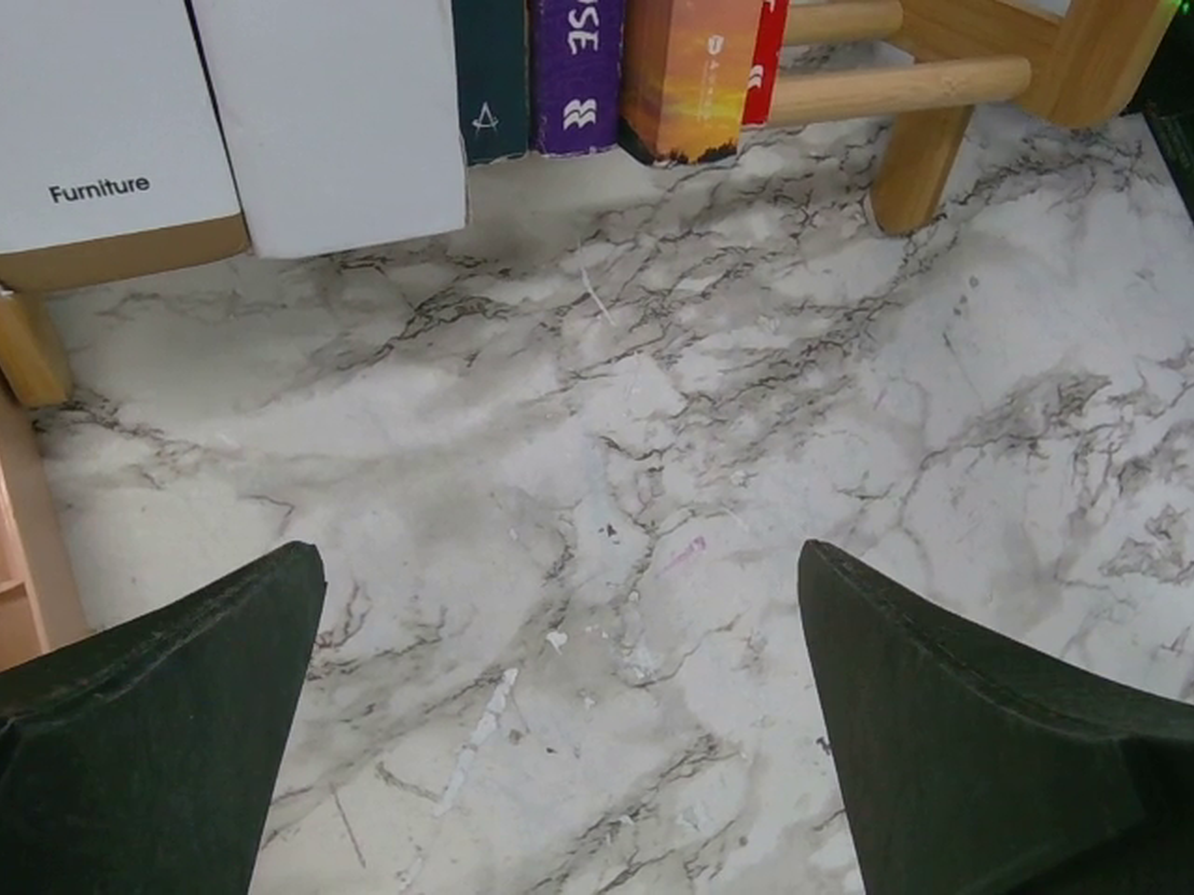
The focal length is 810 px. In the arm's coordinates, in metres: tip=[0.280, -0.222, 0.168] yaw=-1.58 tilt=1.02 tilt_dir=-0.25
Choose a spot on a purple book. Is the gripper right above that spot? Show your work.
Purple book: pixel (586, 75)
Where the gripper would land: (422, 551)
Error right in the image ≈ 0.013 m
Error up in the image ≈ 0.109 m
Image right, in the arm's axes = (cos(yaw), sin(yaw)) = (cos(-1.58), sin(-1.58)) = (-0.009, -1.000)
Image up, in the arm's axes = (-sin(yaw), cos(yaw)) = (1.000, -0.009)
Move = error right × image right + error up × image up = 0.013 × (-0.009, -1.000) + 0.109 × (1.000, -0.009) = (0.109, -0.014) m
Goal = tip + move = (0.280, -0.222) + (0.109, -0.014) = (0.389, -0.236) m
Length of the move = √(0.109² + (-0.014)²) = 0.110 m
Lined up (within 0.02 m)? 0.110 ≥ 0.02, so no
